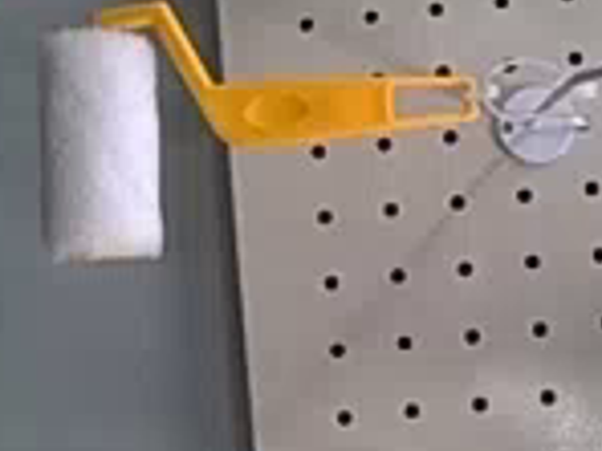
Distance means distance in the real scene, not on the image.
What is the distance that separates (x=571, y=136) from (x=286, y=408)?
170mm

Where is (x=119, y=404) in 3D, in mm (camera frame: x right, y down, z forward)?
(-84, 84, 412)

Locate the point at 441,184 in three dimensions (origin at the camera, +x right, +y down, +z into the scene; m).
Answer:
(0.061, -0.017, 0.381)

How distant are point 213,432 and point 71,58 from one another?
0.192m

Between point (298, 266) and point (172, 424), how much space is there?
98mm

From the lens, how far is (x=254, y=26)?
0.399 metres

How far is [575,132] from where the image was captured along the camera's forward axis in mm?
376

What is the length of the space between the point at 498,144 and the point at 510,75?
31mm

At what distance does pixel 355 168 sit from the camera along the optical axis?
0.386 metres

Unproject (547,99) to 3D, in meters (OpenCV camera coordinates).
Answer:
(0.107, -0.054, 0.377)

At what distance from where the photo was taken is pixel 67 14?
441 mm

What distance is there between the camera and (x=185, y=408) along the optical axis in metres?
0.408

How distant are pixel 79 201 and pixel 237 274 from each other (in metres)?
0.134

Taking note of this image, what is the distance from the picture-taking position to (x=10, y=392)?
419 millimetres

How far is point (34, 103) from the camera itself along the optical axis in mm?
437

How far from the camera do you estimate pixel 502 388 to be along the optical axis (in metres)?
0.368

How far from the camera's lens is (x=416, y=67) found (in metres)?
0.389

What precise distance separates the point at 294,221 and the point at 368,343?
6.2cm
